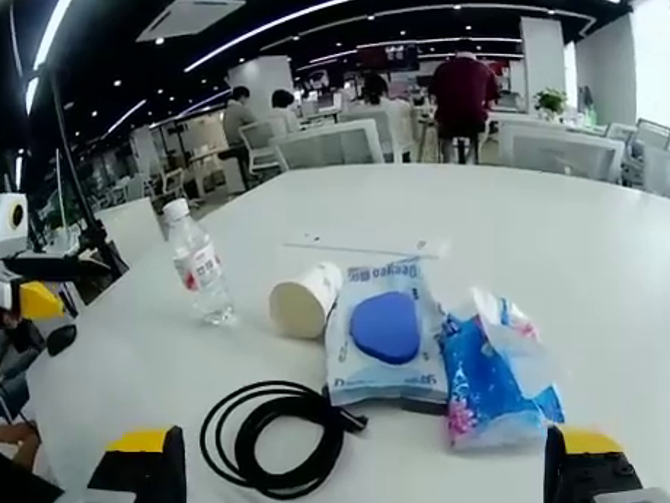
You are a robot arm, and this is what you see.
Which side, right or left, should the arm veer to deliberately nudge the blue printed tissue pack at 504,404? right
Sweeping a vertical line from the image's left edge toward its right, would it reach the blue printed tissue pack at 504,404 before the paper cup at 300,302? no
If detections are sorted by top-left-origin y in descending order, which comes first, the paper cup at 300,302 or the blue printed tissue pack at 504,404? the blue printed tissue pack
